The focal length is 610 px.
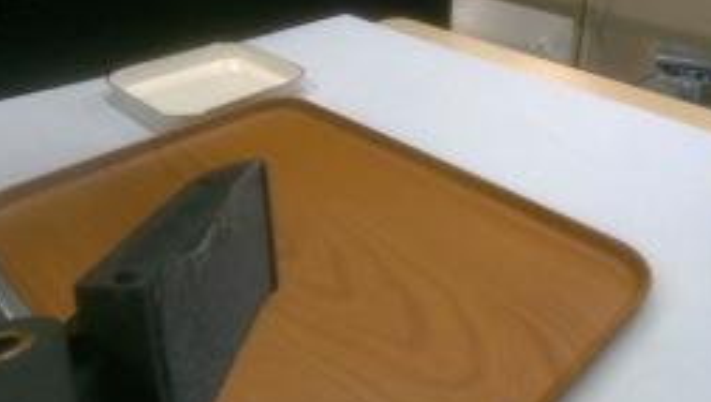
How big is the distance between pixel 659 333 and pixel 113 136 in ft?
1.47

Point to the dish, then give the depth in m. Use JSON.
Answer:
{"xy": [206, 80], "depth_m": 0.656}

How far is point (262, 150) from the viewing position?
510mm

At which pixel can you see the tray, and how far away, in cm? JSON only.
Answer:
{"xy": [316, 245], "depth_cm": 39.8}

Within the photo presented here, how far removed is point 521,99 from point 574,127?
71 millimetres

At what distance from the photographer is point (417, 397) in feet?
0.97

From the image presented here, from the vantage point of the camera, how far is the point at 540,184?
448 mm

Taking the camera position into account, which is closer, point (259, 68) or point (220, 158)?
point (220, 158)

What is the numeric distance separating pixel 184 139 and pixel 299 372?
0.28 metres

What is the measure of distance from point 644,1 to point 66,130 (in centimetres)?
150.3

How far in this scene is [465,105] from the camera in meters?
0.57

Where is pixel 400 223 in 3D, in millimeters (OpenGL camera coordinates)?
(31, -15, -413)

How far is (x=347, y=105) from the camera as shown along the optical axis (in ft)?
1.92

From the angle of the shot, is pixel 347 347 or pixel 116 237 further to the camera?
pixel 116 237

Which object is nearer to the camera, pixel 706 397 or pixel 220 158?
pixel 706 397

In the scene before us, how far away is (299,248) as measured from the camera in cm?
39.8

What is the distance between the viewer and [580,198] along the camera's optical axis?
1.405 feet

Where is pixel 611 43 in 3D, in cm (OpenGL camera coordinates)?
(88.0, 54.1, -197.0)

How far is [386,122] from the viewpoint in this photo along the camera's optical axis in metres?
0.55
